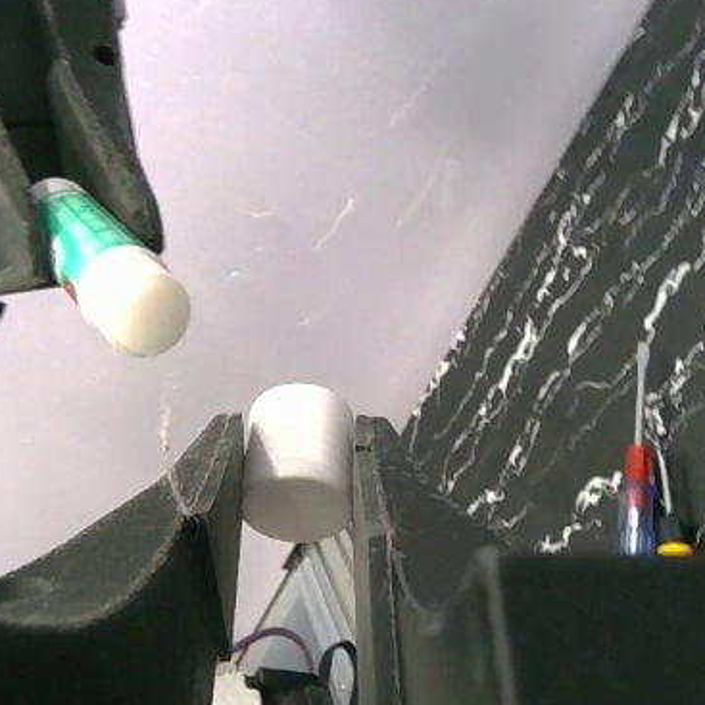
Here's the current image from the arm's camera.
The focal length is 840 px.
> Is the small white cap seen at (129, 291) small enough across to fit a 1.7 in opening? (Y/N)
Y
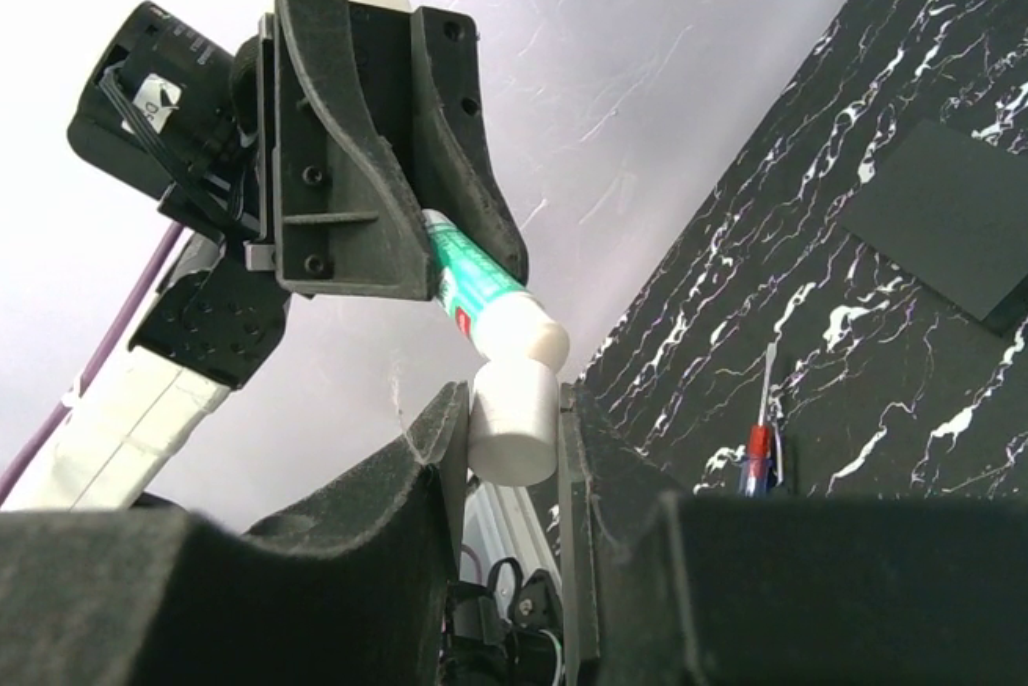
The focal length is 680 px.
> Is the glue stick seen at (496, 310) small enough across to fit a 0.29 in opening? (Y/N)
N
